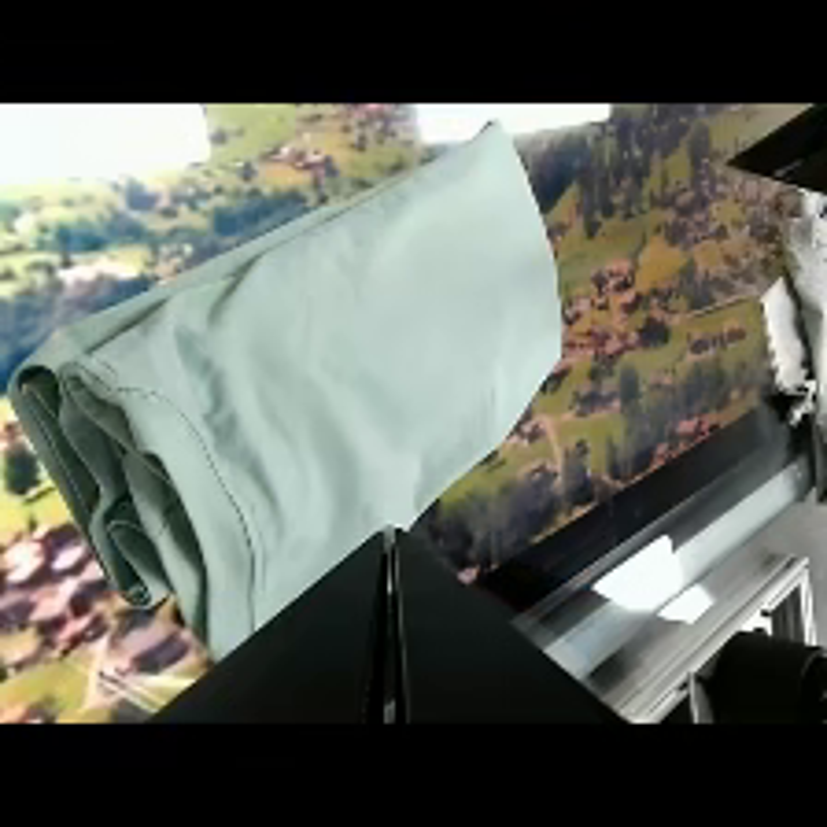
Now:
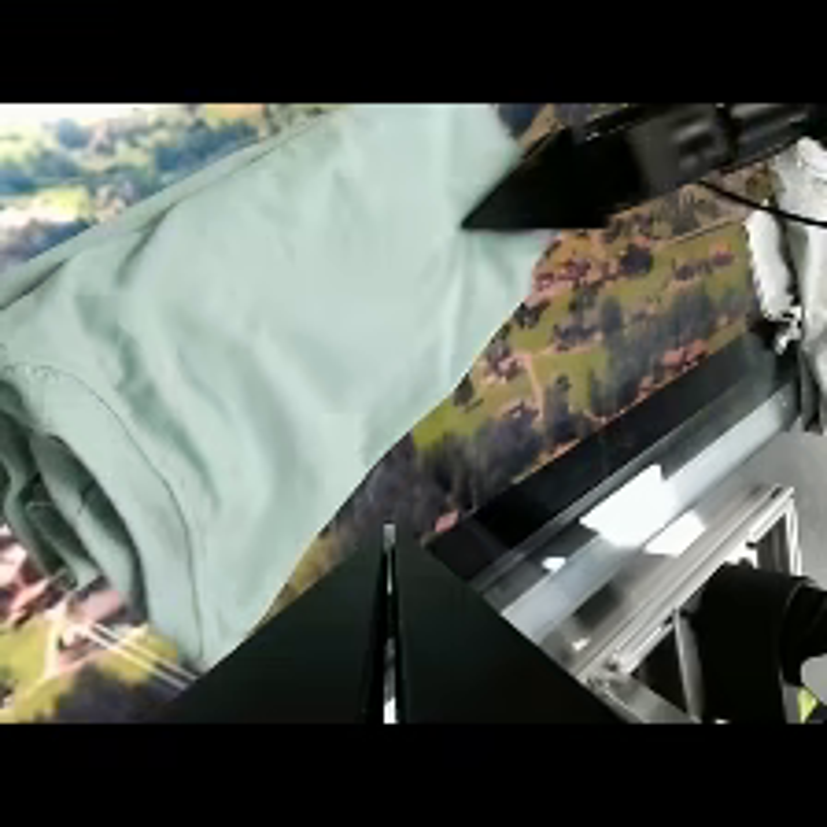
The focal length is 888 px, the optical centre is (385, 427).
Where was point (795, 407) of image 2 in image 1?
[810, 479]
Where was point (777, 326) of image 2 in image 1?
[791, 400]
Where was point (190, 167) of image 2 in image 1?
[243, 231]
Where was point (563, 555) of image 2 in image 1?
[576, 618]
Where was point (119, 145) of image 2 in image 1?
[182, 209]
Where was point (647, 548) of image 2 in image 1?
[662, 613]
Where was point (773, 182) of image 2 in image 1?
[788, 262]
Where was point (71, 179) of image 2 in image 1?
[137, 238]
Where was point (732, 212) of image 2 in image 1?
[747, 290]
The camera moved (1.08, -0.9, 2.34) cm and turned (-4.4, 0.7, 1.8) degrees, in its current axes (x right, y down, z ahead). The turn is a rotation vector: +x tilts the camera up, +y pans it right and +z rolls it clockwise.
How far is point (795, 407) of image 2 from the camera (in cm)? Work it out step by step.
In image 1: (810, 479)
Lens distortion: small
Without the rotation = (810, 479) rotated by (4.4, -0.7, -1.8) degrees = (797, 398)
Disparity in y = 398 - 407 = -9 px, too small to triangulate
Depth ≈ 91.1 cm
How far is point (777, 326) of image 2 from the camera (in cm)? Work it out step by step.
In image 1: (791, 400)
Lens distortion: small
Without the rotation = (791, 400) rotated by (4.4, -0.7, -1.8) degrees = (778, 319)
Disparity in y = 319 - 326 = -7 px, too small to triangulate
Depth ≈ 85.4 cm
